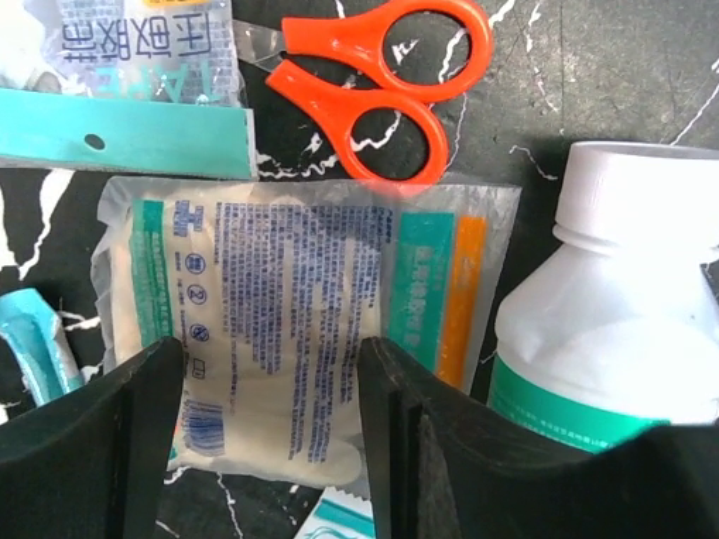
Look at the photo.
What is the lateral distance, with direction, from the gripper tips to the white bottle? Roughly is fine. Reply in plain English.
The sideways correction needed to align the end effector with the white bottle is 7 cm to the right.
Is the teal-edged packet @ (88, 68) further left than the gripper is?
Yes
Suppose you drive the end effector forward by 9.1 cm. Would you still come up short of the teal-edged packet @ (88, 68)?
No
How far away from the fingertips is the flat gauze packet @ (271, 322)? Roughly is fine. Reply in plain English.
The gap from the gripper tips to the flat gauze packet @ (271, 322) is around 1 cm.
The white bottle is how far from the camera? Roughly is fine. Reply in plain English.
Measured from the camera, the white bottle is 10 cm away.
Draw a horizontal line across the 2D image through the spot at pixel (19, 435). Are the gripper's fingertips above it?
Yes.
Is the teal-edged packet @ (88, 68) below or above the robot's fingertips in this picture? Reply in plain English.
In the picture, the teal-edged packet @ (88, 68) is above the robot's fingertips.
